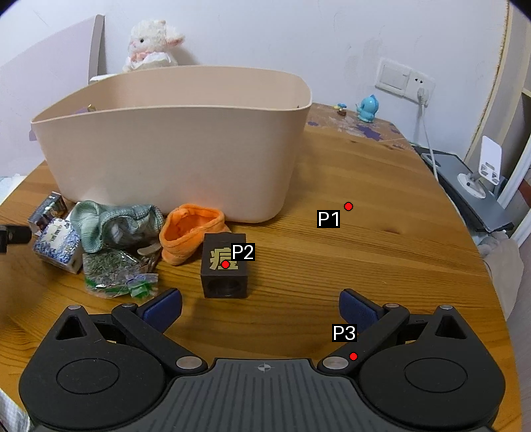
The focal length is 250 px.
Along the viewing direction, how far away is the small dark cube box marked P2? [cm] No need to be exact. 17
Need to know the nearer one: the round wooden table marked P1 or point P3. point P3
